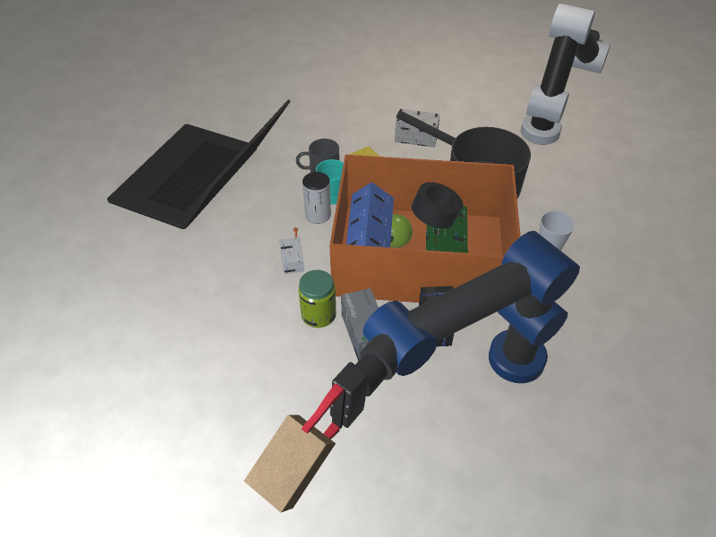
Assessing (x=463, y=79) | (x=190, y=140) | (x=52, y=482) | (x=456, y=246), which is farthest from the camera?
(x=463, y=79)

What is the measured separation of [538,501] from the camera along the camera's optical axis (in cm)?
117.2

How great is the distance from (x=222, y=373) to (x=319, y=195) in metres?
0.49

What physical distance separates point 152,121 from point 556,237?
1.20m

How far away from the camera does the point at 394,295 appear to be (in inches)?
57.53

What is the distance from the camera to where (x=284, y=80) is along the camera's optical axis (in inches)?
81.05

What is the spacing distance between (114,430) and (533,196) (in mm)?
1153

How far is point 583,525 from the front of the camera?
1144 millimetres

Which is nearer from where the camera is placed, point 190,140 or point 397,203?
point 397,203

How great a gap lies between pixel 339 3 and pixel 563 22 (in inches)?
39.47

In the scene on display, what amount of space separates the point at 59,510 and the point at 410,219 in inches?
39.16

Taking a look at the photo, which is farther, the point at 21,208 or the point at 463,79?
the point at 463,79

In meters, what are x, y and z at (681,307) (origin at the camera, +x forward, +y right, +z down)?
(1.464, 0.731, 0.088)

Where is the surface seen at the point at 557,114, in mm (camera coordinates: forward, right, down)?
(1766, 543, -421)

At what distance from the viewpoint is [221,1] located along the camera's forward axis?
2402 millimetres

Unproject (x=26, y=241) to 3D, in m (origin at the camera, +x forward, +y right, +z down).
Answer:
(1.597, -0.817, -0.067)

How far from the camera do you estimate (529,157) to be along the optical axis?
1.63 meters

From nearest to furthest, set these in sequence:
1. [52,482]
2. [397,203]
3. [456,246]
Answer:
[52,482], [456,246], [397,203]

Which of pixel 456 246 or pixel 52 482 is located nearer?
pixel 52 482

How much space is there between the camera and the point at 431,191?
4.934 ft

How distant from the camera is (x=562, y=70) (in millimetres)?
1727

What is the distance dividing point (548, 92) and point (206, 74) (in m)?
1.06

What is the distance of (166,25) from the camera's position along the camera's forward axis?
2.29m
